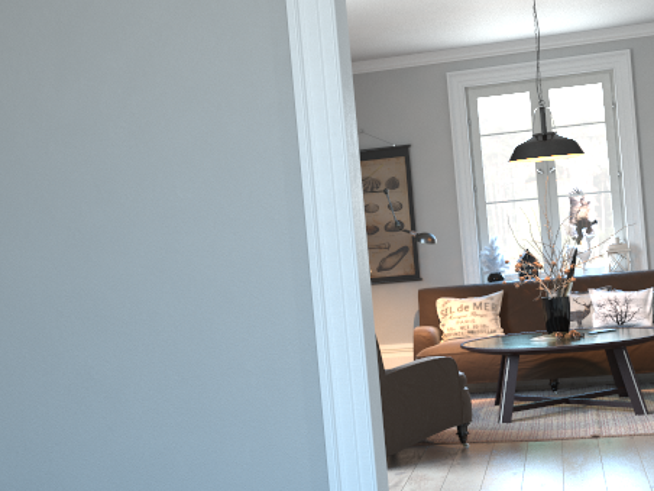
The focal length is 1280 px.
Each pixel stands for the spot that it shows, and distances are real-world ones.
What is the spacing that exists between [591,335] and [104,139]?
546 centimetres

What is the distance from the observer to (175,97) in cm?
376

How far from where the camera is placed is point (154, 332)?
12.4 ft

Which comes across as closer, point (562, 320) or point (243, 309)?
point (243, 309)

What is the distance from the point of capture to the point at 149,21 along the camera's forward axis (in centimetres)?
377

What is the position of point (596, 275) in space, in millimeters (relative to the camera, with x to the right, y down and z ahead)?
(2044, 238, 10089)

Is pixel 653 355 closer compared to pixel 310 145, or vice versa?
pixel 310 145

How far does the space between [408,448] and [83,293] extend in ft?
13.5

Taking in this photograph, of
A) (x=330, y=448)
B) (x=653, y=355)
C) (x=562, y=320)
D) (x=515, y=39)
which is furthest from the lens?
(x=515, y=39)

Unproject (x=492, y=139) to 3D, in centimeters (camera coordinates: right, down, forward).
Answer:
(135, -86, 1082)

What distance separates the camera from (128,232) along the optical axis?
12.4ft

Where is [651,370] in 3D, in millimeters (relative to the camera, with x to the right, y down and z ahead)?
(2259, 877, 9275)

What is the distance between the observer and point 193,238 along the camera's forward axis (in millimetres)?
3756

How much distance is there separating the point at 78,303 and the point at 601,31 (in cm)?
756

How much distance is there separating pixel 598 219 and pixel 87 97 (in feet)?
24.5

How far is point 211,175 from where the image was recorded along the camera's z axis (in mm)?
3745

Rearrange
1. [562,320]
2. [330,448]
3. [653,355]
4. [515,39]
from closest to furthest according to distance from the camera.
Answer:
1. [330,448]
2. [562,320]
3. [653,355]
4. [515,39]

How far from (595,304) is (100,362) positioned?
21.4ft

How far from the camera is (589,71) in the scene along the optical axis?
419 inches

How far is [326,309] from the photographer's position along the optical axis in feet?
12.0

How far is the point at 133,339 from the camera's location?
12.4ft

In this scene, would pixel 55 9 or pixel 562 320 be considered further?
pixel 562 320

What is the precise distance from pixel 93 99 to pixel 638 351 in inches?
248
